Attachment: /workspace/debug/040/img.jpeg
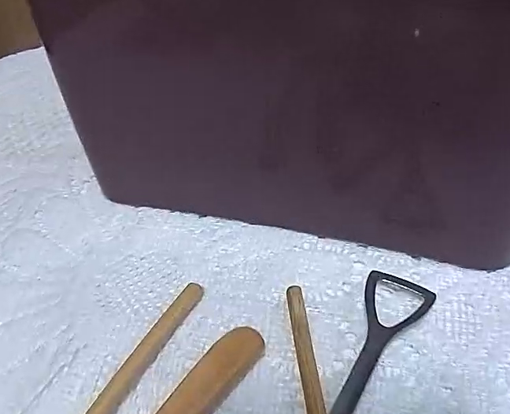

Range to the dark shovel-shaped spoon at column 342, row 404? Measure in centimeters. Depth: 12.8 cm.
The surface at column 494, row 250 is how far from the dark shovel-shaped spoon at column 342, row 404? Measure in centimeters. Roughly 7.6 cm.
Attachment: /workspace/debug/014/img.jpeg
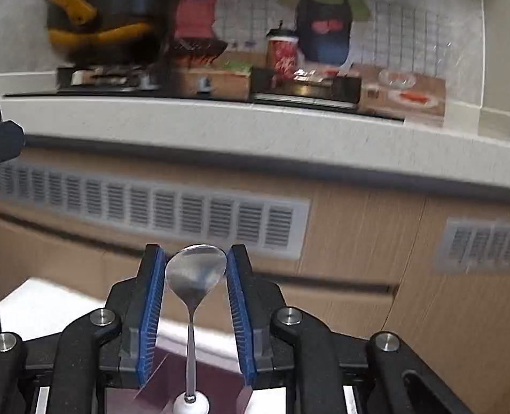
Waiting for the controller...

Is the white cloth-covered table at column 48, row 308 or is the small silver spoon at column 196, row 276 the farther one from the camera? The white cloth-covered table is the farther one.
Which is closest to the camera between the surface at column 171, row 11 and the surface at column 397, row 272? That's the surface at column 397, row 272.
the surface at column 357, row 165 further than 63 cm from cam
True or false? false
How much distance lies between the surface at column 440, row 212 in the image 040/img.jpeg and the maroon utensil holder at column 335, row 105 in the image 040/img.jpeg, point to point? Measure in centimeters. They're about 5.0 cm apart.
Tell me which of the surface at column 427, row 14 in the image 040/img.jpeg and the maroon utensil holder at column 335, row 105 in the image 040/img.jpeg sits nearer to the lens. The closer one is the surface at column 427, row 14 in the image 040/img.jpeg.
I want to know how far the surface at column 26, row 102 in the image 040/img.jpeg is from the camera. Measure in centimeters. It's 31.1 cm away.
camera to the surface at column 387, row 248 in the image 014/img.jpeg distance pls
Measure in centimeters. Around 40.8 cm.
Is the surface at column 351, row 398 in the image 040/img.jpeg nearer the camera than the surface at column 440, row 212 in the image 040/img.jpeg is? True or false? true
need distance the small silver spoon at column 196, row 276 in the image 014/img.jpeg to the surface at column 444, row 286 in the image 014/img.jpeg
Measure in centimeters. Roughly 43.7 cm.
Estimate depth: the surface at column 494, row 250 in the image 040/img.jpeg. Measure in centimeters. Its depth is about 15.3 cm.
